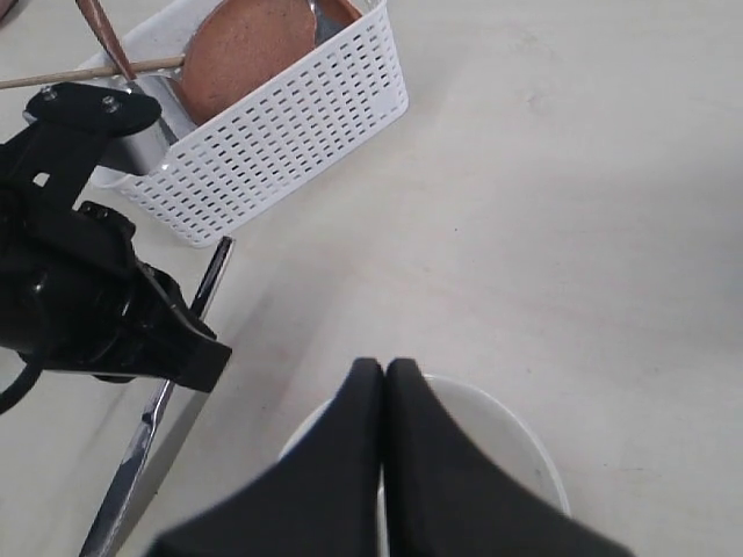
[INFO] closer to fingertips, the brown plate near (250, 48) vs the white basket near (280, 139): the white basket
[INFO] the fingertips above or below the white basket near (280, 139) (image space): below
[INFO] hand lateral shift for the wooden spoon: 16.8 cm to the left
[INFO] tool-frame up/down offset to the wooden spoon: 7.7 cm up
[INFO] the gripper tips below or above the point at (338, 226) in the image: below
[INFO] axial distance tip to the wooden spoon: 29.8 cm
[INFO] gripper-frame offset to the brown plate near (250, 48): 8.7 cm to the left, 7.0 cm up, 35.4 cm forward
